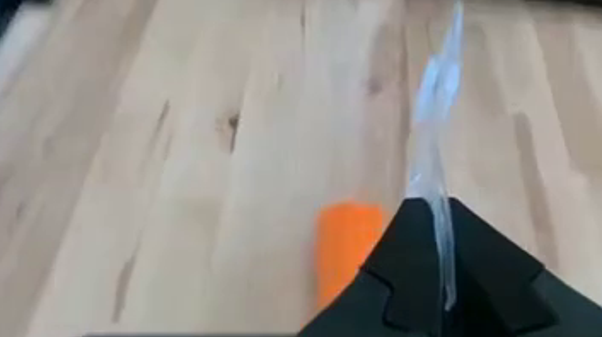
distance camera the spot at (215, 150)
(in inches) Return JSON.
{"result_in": 16.0}
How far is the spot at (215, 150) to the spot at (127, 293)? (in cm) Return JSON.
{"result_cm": 11.3}
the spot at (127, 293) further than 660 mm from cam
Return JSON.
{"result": false}
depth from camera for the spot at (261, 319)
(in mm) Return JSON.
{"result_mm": 338}
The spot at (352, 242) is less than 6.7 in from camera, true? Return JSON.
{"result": false}
